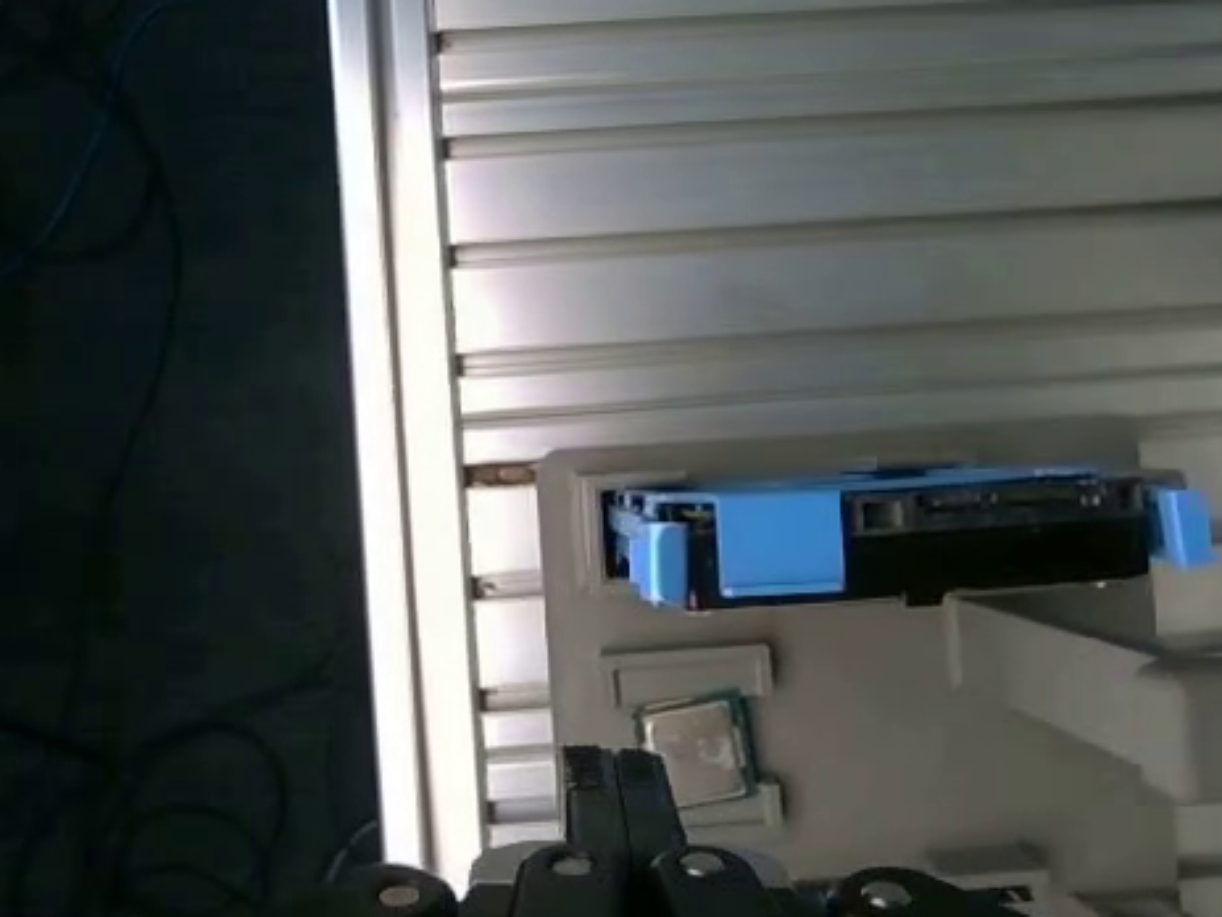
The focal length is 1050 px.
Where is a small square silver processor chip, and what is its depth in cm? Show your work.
Position in the image: (699, 739)
Edges: (687, 702), (705, 803)
Size in the image = √((705 − 687)² + (803 − 702)²) = 103 px
Physical size ≈ 3.5 cm
Depth = focal length × physical size ÷ size in the image = 1050 × 3.5 ÷ 103 = 35.7 cm
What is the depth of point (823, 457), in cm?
37.4
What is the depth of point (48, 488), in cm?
118.1
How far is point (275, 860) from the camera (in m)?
1.172
